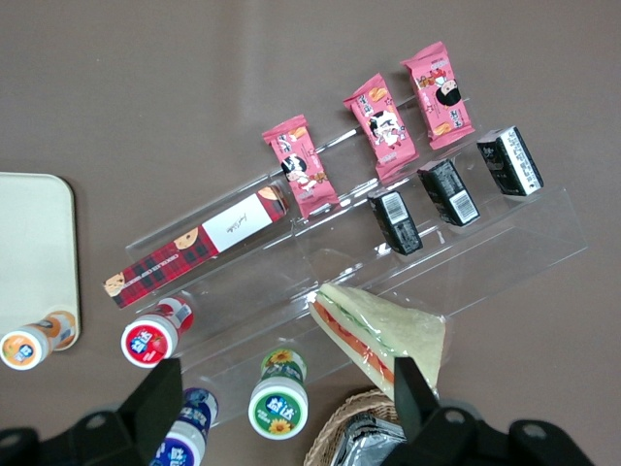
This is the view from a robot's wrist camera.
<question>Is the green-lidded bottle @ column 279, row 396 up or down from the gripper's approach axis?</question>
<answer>Down.</answer>
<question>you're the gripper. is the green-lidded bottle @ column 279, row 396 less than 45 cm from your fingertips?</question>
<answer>Yes.</answer>
